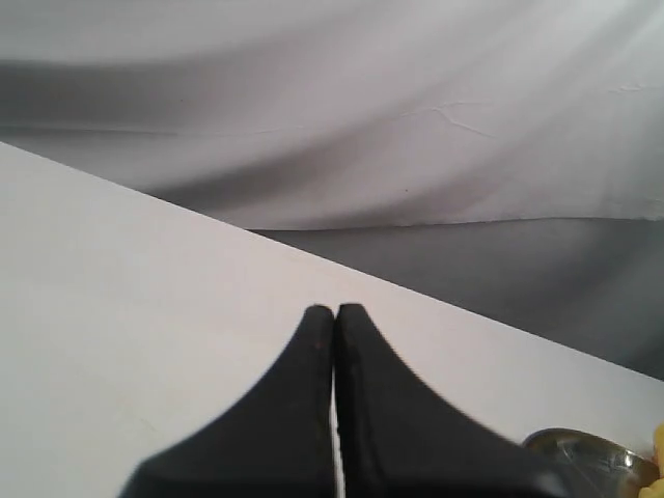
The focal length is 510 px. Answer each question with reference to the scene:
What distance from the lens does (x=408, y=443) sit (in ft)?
0.20

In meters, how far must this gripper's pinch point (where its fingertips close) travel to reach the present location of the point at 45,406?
0.33

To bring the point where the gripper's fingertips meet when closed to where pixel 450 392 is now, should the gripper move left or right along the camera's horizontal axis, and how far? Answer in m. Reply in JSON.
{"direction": "right", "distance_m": 0.128}

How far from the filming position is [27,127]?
0.90 metres

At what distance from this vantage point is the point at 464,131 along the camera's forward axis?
0.91 metres

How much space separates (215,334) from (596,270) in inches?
33.22

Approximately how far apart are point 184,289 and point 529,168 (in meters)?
0.68

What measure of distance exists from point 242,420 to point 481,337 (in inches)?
26.53

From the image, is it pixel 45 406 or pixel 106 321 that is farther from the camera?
pixel 106 321

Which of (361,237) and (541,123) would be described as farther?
(361,237)

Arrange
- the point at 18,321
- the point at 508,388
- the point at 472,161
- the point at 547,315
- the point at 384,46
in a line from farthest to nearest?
the point at 547,315 → the point at 472,161 → the point at 384,46 → the point at 508,388 → the point at 18,321

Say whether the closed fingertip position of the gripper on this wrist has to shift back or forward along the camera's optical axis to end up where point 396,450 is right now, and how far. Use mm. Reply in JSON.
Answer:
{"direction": "back", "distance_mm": 60}

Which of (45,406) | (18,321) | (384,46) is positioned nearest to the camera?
(45,406)

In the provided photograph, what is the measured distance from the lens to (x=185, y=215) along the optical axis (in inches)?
27.74

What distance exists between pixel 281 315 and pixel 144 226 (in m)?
0.21

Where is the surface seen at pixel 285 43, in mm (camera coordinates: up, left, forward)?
(300, 73, 842)

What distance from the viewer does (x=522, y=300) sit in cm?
106.9

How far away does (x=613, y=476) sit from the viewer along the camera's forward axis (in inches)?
19.99

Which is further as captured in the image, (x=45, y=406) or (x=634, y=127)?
(x=634, y=127)

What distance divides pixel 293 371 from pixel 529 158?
942 millimetres

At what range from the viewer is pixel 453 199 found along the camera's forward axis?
973 millimetres

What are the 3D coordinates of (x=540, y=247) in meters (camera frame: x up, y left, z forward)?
(-0.043, -0.417, 1.021)

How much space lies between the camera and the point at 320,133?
2.972 ft

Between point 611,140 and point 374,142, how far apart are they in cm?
42.8

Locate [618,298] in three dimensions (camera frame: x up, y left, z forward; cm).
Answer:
(-14.9, -59.4, 106.1)

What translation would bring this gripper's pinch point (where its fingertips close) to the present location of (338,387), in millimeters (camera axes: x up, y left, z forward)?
(0, 0, -19)

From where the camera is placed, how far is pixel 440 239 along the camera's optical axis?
1.02 m
